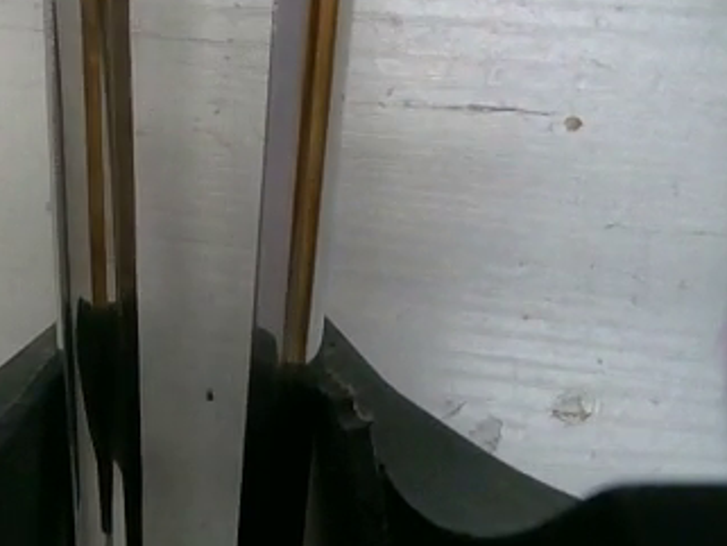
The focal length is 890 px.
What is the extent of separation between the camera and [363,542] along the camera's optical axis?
0.080 m

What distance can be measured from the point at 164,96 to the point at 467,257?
0.059m

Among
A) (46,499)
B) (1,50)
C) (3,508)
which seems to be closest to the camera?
(3,508)

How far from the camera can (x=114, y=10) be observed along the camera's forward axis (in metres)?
0.147

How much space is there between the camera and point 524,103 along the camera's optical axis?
0.151 meters

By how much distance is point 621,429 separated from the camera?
159 mm

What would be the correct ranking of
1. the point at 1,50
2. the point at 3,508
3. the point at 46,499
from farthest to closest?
1. the point at 1,50
2. the point at 46,499
3. the point at 3,508

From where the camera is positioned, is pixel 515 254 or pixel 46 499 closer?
pixel 46 499

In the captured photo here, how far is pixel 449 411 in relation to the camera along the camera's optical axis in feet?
0.520

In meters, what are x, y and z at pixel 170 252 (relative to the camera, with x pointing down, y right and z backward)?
(-0.004, -0.034, -0.154)

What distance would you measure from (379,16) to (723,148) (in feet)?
0.196

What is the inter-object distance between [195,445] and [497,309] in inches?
2.29

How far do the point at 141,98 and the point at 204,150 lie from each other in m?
0.014

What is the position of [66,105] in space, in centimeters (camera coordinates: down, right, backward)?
(-2.9, -5.2, -14.9)

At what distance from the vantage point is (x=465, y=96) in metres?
0.150

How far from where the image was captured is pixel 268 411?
15.7 centimetres

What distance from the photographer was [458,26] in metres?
0.149

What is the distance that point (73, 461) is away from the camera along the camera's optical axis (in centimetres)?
12.2

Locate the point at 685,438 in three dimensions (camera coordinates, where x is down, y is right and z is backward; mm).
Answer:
(28, 53, -159)

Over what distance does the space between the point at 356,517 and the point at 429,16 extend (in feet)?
0.305

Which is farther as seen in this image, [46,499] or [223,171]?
[223,171]

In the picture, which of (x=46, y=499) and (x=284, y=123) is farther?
(x=284, y=123)

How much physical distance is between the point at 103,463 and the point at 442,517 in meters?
0.095
